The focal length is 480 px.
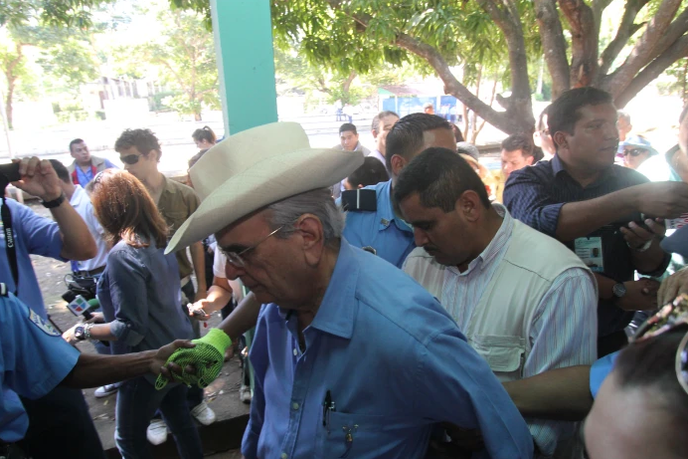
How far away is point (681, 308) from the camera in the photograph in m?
0.74

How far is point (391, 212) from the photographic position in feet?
8.00

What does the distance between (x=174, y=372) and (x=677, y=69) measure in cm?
1757

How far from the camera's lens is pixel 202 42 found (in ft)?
72.3

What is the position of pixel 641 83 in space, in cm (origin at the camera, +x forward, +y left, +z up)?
(624, -389, 191)

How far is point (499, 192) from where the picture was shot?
5.46 metres

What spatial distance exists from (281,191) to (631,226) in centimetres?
162

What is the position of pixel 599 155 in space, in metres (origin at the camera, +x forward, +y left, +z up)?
(2.18, -1.17, 0.34)

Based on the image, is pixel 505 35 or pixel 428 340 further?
pixel 505 35

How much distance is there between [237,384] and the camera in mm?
4251

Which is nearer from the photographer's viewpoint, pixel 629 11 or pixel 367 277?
pixel 367 277

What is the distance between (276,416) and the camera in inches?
56.0

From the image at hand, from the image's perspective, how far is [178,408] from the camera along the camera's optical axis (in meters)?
2.90

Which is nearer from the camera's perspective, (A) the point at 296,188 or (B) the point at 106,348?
(A) the point at 296,188

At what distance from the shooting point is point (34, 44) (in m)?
19.3

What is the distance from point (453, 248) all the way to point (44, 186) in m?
2.25

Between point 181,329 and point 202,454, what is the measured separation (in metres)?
0.88

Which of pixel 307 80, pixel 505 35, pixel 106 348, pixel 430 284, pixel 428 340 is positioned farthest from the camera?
pixel 307 80

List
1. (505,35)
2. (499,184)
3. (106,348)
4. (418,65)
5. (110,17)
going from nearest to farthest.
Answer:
(106,348) → (499,184) → (505,35) → (418,65) → (110,17)

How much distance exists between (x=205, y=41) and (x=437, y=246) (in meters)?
23.1

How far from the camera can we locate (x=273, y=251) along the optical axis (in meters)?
1.30

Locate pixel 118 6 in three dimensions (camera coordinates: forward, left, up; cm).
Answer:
(2036, 948, 937)

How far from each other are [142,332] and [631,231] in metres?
2.52
